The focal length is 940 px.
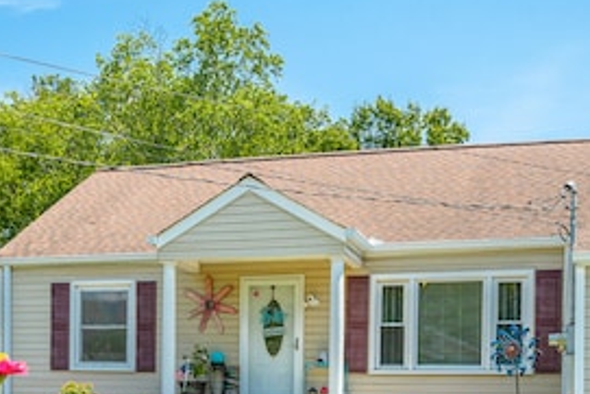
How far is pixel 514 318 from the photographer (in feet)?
47.8

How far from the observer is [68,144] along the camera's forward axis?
35.8 meters

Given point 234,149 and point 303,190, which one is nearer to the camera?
point 303,190

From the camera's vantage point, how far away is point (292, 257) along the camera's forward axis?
1450cm

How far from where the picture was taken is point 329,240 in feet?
47.2

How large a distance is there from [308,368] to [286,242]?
2346 mm

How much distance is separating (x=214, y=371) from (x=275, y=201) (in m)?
3.14

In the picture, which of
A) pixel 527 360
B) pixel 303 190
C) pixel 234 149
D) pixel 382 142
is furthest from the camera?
pixel 382 142

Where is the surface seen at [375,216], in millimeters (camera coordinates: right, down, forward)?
(1353, 355, 16264)

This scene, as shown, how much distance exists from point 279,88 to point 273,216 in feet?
71.6

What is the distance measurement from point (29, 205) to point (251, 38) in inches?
410

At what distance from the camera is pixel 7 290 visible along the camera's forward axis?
1666 centimetres

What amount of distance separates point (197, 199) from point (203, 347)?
3.75 m

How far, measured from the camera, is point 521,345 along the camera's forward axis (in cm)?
1430

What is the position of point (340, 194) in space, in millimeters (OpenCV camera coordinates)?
(812, -19, 17361)

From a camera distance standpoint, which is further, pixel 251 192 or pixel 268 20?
pixel 268 20

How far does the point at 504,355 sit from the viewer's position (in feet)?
47.1

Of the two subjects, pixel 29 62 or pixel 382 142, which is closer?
pixel 29 62

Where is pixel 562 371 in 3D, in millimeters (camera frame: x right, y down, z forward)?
(3889, 2562, 13960)

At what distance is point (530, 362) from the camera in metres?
14.3

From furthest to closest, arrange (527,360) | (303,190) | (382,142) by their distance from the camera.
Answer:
(382,142), (303,190), (527,360)

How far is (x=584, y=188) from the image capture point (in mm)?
16291

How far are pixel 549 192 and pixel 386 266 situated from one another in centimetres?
316
